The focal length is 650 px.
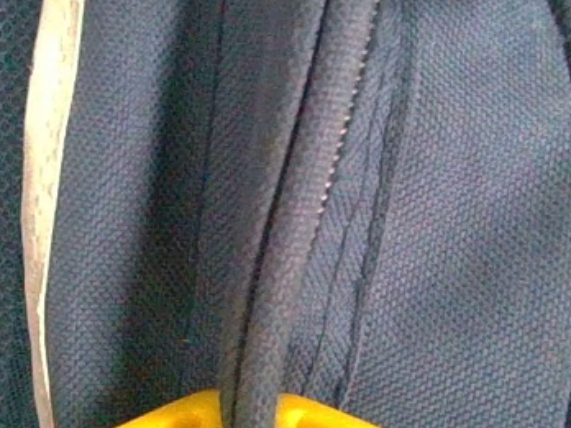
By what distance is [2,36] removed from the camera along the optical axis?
10.2 centimetres

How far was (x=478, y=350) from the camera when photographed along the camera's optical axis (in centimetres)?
10.8

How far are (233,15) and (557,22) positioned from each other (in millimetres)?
62

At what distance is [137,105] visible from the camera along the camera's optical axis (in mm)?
96

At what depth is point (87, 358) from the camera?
94 millimetres

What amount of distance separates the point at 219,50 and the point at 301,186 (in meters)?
0.035

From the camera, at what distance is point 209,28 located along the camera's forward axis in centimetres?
9.7

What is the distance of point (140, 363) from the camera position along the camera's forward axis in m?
0.098

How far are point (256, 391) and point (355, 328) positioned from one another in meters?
0.033

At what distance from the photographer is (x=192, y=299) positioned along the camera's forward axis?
9.7 cm

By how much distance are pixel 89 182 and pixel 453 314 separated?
62mm

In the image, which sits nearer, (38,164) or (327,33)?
(327,33)

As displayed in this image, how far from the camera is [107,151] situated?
0.095m

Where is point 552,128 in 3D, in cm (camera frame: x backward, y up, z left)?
(-11.5, 1.5, -4.7)

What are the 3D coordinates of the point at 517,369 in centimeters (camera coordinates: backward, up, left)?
(-10.7, -2.5, -3.7)

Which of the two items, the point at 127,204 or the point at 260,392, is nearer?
the point at 260,392

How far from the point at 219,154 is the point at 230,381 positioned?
34 millimetres

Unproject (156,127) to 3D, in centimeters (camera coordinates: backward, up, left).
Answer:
(-9.7, 1.3, 2.0)

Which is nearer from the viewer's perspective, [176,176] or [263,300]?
[263,300]

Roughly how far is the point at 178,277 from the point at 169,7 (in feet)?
0.136

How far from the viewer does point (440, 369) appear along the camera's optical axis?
10.7 cm
